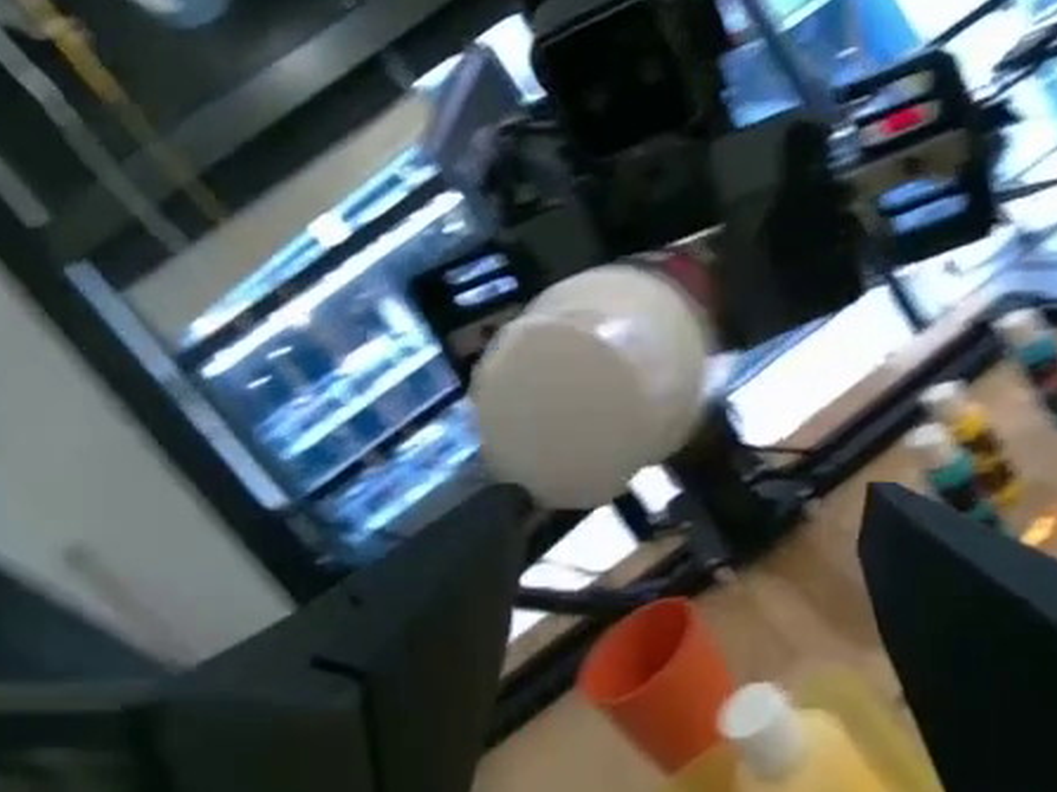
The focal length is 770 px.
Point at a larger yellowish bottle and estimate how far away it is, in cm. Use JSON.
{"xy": [805, 767], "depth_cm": 28.9}
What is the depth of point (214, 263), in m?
3.50
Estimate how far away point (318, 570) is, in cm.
68.6
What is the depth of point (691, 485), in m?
0.75
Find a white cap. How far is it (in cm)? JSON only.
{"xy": [757, 717], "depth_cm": 29.3}
